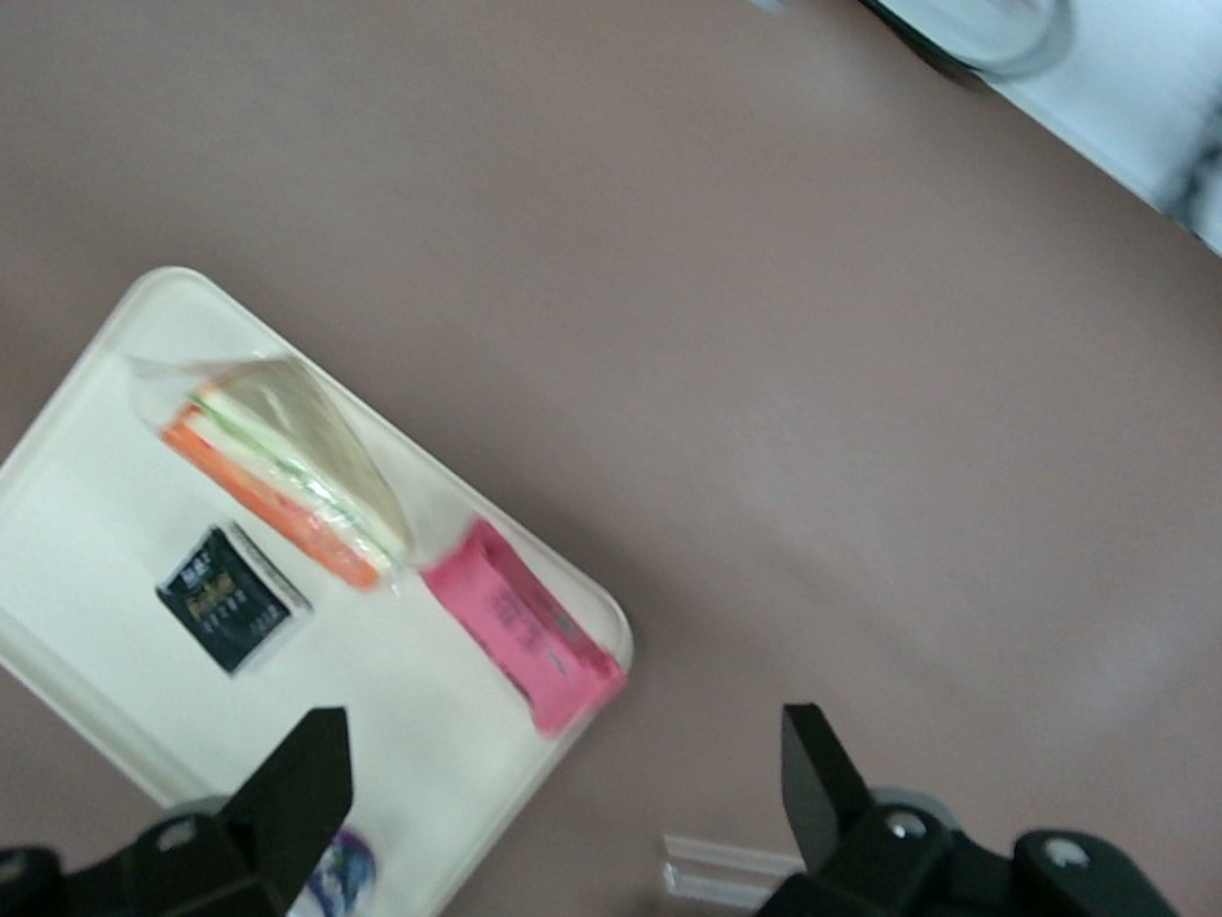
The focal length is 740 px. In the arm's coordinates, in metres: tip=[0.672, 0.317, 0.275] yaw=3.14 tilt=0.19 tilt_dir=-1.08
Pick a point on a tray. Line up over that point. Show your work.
Tray: at (104, 507)
Where the gripper would land: (649, 567)
Gap right in the picture ≈ -0.347 m
Gap up in the picture ≈ 0.041 m
Picture right, in the arm's axes = (cos(yaw), sin(yaw)) = (cos(3.14), sin(3.14)) = (-1.000, 0.002)
Picture up, in the arm's axes = (-sin(yaw), cos(yaw)) = (-0.002, -1.000)
Move = gap right * picture right + gap up * picture up = -0.347 * (-1.000, 0.002) + 0.041 * (-0.002, -1.000) = (0.347, -0.042) m
Target = tip + move = (0.672, 0.317) + (0.347, -0.042) = (1.019, 0.275) m
Length of the move = sqrt(0.347^2 + (-0.042)^2) = 0.350 m
Lined up already (within 0.02 m)? 0.350 >= 0.02, so no
